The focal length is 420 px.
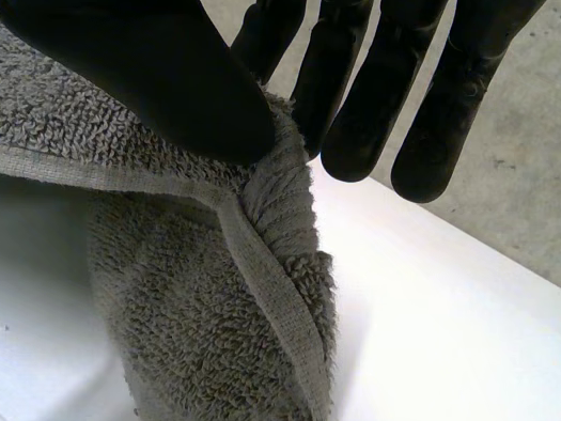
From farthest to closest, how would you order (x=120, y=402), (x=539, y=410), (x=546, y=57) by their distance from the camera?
(x=546, y=57)
(x=539, y=410)
(x=120, y=402)

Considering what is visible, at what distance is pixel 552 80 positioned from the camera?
510mm

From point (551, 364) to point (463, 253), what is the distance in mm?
184

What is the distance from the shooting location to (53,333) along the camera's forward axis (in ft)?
0.572

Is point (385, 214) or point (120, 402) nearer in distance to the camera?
point (120, 402)

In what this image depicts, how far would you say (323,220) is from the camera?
412 millimetres

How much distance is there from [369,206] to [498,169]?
19.8cm

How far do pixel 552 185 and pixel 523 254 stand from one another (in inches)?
4.06

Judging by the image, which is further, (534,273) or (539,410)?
(534,273)

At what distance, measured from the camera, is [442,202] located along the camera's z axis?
0.598 meters

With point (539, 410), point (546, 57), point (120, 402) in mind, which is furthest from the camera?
point (546, 57)

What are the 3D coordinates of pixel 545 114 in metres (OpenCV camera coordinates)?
(0.339, -0.122, 0.523)

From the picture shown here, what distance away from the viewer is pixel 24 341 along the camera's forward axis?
166mm

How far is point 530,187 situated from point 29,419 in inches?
23.29

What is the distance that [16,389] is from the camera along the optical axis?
150 mm

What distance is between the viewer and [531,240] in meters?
0.568

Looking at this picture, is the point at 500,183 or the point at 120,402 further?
the point at 500,183

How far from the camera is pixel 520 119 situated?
534 mm

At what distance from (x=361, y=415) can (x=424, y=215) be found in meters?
0.416

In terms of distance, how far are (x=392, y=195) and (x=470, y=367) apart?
338 mm

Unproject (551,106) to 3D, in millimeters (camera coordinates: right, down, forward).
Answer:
(344, -132, 518)

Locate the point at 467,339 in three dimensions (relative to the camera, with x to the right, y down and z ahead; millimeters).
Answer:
(140, 97, 317)

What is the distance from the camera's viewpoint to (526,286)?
497mm
